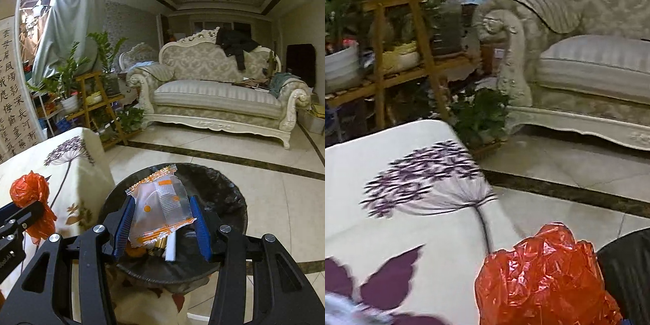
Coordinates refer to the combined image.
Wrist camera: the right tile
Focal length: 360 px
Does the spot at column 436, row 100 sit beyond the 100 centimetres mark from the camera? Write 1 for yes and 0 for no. 1
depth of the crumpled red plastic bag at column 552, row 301 9.4 centimetres
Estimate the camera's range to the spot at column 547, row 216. 125.0 centimetres
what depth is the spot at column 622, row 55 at 137.6 centimetres
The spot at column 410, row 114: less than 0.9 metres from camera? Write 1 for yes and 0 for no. 0
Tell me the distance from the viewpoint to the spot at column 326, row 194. 32.5 centimetres
